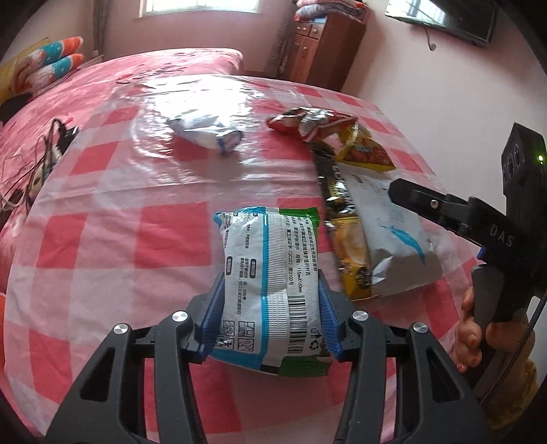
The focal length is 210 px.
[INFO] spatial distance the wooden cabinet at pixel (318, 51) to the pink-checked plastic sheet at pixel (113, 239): 1.64 metres
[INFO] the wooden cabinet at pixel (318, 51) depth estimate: 1.10 metres
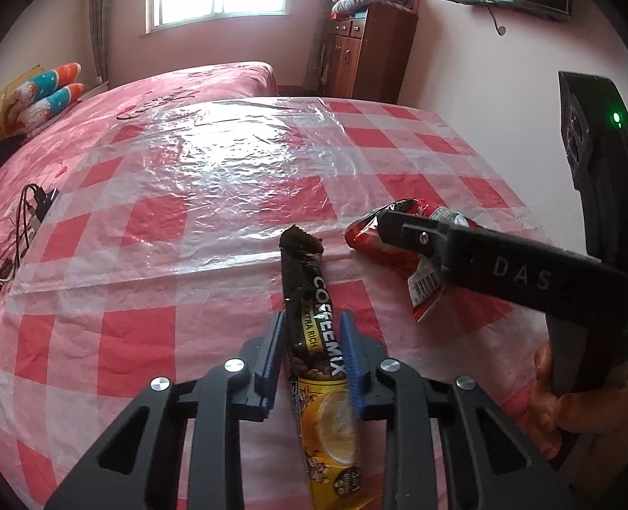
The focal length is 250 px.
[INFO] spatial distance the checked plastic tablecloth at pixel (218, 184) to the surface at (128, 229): 0.09 metres
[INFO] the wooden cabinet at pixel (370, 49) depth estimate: 1.07 metres
